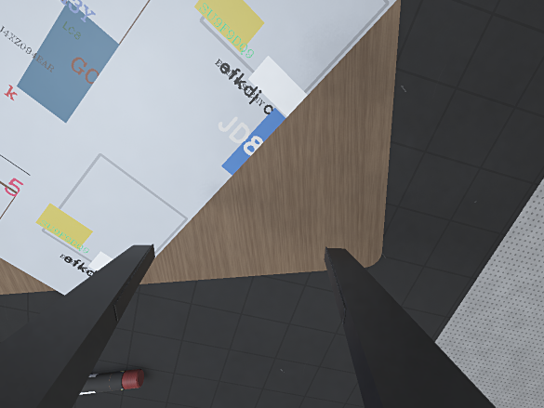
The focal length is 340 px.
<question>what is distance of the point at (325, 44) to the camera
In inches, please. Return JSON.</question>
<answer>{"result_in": 7.3}</answer>
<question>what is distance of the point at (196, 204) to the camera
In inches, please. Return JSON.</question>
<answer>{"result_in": 8.9}</answer>
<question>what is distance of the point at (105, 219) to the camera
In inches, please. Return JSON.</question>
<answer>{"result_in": 9.0}</answer>
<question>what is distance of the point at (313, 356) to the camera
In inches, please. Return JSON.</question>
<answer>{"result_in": 11.4}</answer>
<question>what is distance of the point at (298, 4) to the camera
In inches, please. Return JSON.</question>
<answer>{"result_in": 7.0}</answer>
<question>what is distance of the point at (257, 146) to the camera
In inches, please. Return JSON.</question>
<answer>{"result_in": 8.3}</answer>
